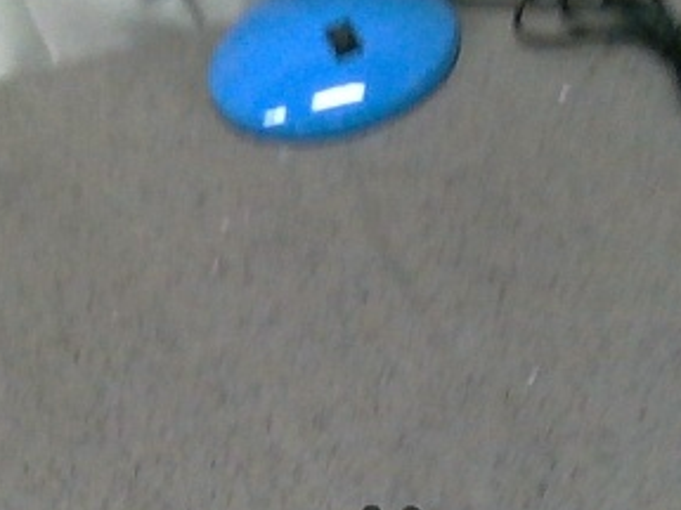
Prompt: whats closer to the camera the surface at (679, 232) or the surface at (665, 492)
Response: the surface at (665, 492)

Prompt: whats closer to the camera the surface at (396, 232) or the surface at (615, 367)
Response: the surface at (615, 367)

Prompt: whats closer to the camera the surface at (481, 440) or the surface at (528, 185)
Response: the surface at (481, 440)

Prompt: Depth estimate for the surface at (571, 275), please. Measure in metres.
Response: 0.384 meters

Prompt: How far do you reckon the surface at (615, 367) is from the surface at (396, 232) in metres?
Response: 0.119 meters

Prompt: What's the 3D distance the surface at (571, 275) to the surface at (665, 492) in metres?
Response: 0.103 meters

